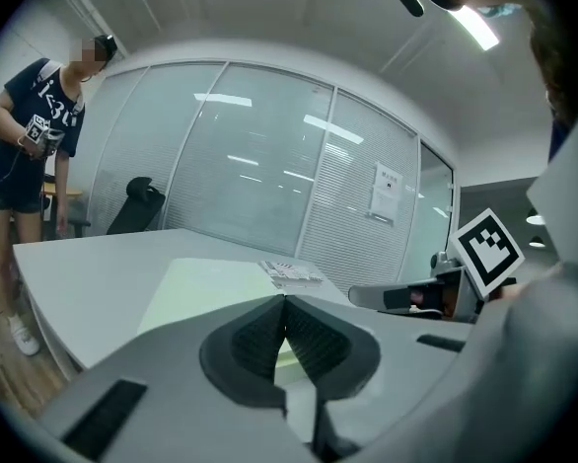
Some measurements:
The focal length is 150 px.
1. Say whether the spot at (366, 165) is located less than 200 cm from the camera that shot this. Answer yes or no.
yes
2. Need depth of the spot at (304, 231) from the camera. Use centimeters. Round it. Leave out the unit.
110
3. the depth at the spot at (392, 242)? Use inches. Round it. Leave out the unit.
50
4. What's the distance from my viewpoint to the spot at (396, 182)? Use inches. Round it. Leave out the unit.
48
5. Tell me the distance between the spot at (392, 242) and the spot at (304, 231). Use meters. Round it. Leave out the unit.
0.88
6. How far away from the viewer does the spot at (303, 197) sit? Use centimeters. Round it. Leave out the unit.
109
